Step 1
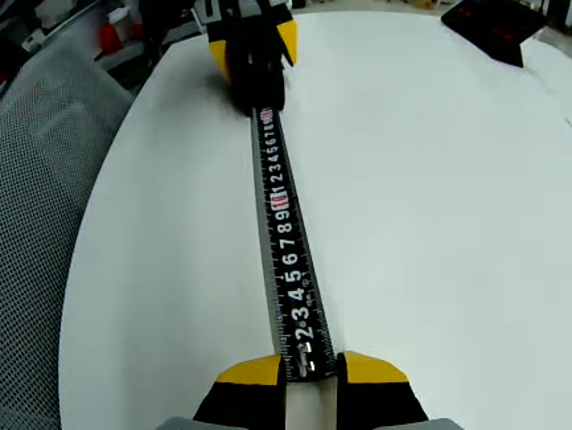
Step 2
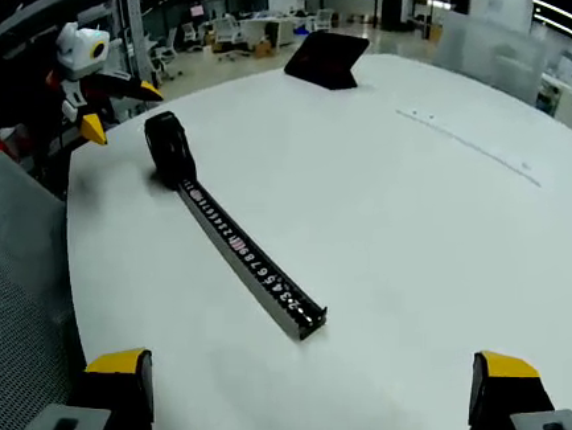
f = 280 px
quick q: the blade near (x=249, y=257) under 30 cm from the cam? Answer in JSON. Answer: {"value": true}
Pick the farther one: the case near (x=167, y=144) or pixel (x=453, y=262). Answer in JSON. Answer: {"value": "case near (x=167, y=144)"}
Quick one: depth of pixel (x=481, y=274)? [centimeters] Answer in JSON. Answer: {"value_cm": 21.2}
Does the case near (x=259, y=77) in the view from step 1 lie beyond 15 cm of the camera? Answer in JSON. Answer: {"value": true}
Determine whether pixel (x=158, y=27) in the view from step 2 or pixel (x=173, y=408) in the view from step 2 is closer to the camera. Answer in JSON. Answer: {"value": "pixel (x=173, y=408) in the view from step 2"}
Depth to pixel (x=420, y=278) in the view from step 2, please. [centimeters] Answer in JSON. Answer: {"value_cm": 21.7}
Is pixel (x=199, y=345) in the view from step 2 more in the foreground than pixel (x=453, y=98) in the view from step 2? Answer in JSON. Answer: {"value": true}
